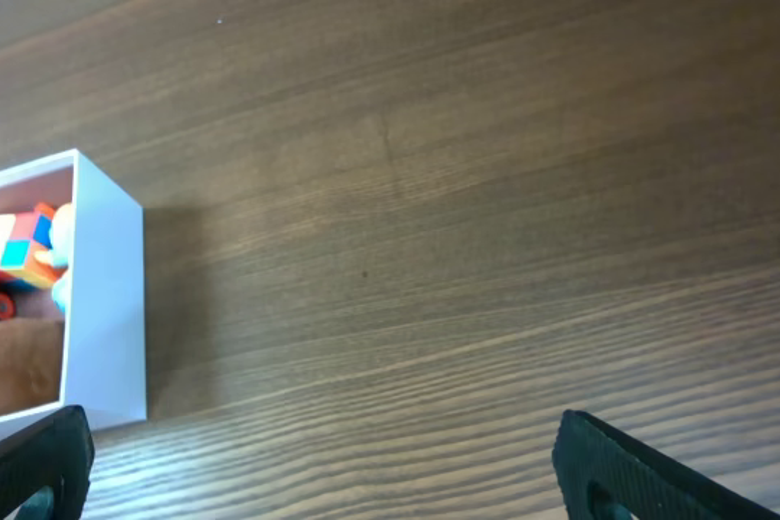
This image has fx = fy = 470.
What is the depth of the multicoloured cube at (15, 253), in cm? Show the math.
Real size ≈ 5.8 cm
Opposite edges: (10, 215), (19, 284)
Size in pixels = √((19 - 10)² + (284 - 215)²) = 70 px
Depth = focal length × real size / size in pixels = 470 × 5.8 / 70 = 38.9 cm
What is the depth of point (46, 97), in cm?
52.4
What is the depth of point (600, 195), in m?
0.350
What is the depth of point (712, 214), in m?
0.328
